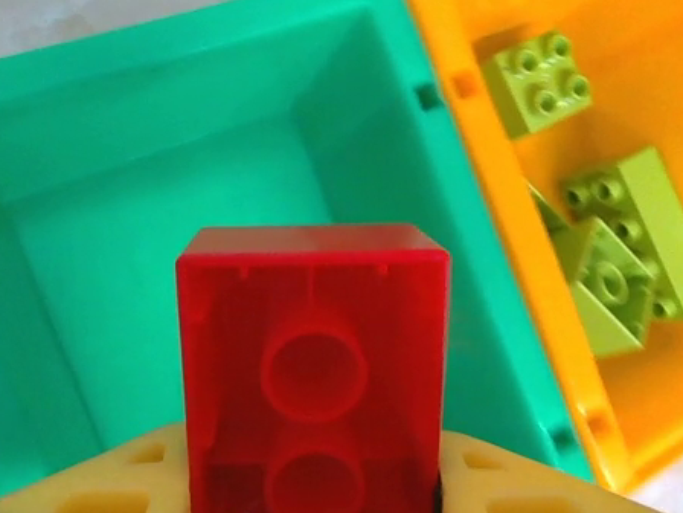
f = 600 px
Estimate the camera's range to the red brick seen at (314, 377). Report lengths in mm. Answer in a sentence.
The red brick seen at (314, 377) sits 71 millimetres from the camera.
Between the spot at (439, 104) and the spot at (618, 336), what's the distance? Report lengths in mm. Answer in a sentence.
The spot at (439, 104) and the spot at (618, 336) sit about 100 millimetres from each other.
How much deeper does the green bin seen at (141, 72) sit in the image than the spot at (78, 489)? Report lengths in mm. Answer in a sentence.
The green bin seen at (141, 72) is farther from the camera than the spot at (78, 489) by 54 millimetres.
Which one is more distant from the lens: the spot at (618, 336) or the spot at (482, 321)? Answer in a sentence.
Measured from the camera, the farther of the spot at (618, 336) and the spot at (482, 321) is the spot at (618, 336).
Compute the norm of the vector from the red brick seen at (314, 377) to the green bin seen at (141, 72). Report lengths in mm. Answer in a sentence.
The red brick seen at (314, 377) and the green bin seen at (141, 72) sit about 84 millimetres from each other.
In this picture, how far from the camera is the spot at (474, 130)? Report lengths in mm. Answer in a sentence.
From the lens, the spot at (474, 130) is about 145 millimetres away.
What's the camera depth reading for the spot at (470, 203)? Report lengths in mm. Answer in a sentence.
Seen from the camera, the spot at (470, 203) lies at a depth of 145 millimetres.
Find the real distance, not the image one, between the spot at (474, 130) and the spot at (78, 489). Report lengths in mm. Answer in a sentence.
The distance separating the spot at (474, 130) and the spot at (78, 489) is roughly 114 millimetres.
